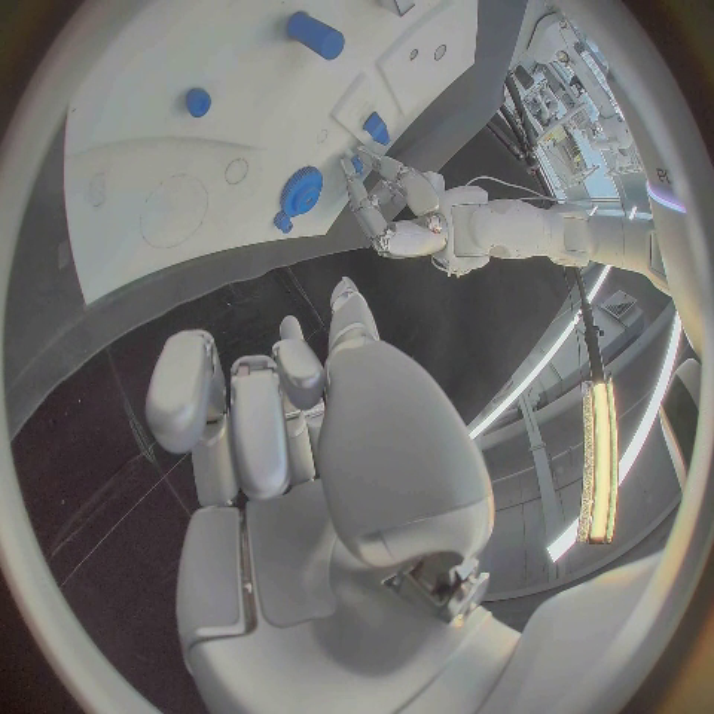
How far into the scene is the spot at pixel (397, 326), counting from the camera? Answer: 100.3 cm
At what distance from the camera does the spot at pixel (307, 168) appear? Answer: 20.0 cm
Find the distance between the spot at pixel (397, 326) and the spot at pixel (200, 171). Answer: 96.7 cm
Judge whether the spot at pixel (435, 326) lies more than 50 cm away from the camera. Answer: yes
